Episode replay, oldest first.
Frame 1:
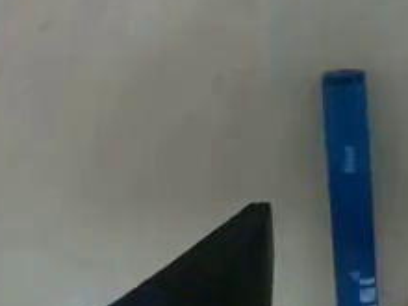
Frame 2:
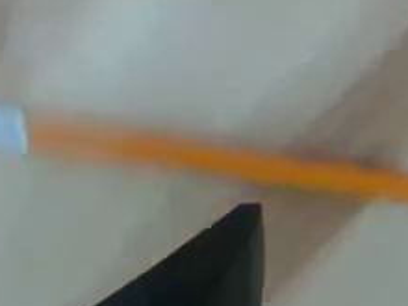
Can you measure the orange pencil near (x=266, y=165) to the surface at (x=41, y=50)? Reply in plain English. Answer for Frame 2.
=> From the orange pencil near (x=266, y=165) to the surface at (x=41, y=50) it is 66 millimeters.
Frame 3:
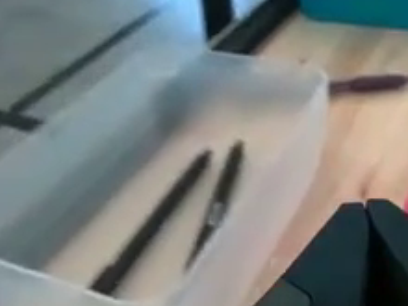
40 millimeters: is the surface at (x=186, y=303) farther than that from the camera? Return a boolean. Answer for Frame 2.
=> true
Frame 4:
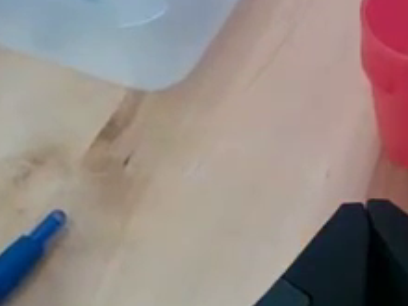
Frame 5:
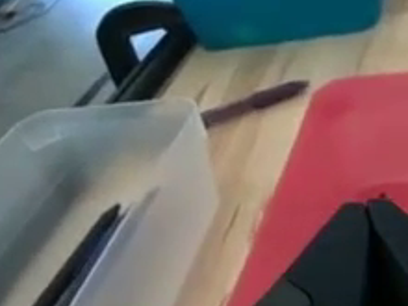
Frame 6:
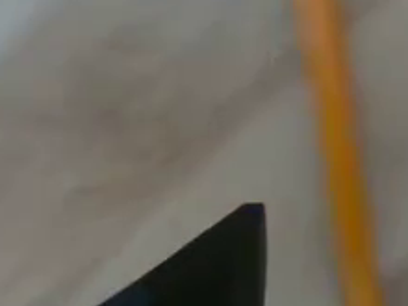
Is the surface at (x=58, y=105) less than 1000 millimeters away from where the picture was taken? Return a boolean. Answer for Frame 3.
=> false
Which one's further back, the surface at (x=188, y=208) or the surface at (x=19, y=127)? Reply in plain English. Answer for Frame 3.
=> Of the surface at (x=188, y=208) and the surface at (x=19, y=127), the one farther from the camera is the surface at (x=19, y=127).
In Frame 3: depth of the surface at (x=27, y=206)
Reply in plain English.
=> The camera's distance to the surface at (x=27, y=206) comes out to 331 millimeters.
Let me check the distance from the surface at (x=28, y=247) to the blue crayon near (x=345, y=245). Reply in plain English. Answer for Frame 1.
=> A string stretched from the surface at (x=28, y=247) to the blue crayon near (x=345, y=245) would measure 62 millimeters.
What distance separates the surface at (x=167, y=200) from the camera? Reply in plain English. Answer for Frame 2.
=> The distance from the camera to the surface at (x=167, y=200) is 167 millimeters.
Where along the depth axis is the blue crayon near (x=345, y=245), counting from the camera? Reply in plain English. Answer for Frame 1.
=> Seen from the camera, the blue crayon near (x=345, y=245) lies at a depth of 112 millimeters.
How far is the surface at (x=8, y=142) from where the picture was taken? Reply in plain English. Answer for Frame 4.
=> Along the camera's viewing axis, the surface at (x=8, y=142) is 245 millimeters out.
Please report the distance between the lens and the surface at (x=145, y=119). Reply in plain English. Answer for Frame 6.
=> Judging by eye, the surface at (x=145, y=119) is 131 millimeters from the camera.
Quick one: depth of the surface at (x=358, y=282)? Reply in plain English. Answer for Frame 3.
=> From where the picture was taken, the surface at (x=358, y=282) is about 71 millimeters away.
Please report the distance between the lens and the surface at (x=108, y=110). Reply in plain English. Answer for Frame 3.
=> From where the picture was taken, the surface at (x=108, y=110) is about 374 millimeters away.
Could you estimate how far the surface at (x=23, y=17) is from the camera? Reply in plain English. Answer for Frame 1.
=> The depth of the surface at (x=23, y=17) is 114 millimeters.
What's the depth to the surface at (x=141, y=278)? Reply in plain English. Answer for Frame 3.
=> The estimated depth of the surface at (x=141, y=278) from the camera is 320 millimeters.
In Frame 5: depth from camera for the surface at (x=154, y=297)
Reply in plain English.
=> Measured from the camera, the surface at (x=154, y=297) is 300 millimeters away.
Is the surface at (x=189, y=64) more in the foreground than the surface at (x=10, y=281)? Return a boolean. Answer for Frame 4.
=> false
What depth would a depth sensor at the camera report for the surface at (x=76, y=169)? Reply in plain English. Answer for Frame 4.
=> The camera sees the surface at (x=76, y=169) at a depth of 233 millimeters.
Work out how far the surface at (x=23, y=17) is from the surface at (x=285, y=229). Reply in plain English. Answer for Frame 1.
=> Measured point to point, the surface at (x=23, y=17) and the surface at (x=285, y=229) are 62 millimeters apart.
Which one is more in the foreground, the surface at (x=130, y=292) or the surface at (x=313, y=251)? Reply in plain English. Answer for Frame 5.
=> Of the surface at (x=130, y=292) and the surface at (x=313, y=251), nearest the camera position is the surface at (x=313, y=251).
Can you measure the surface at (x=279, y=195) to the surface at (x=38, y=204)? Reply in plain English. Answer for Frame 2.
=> The direct distance between the surface at (x=279, y=195) and the surface at (x=38, y=204) works out to 63 millimeters.
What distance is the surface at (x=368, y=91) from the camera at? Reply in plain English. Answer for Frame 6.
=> The range from the camera to the surface at (x=368, y=91) is 120 millimeters.
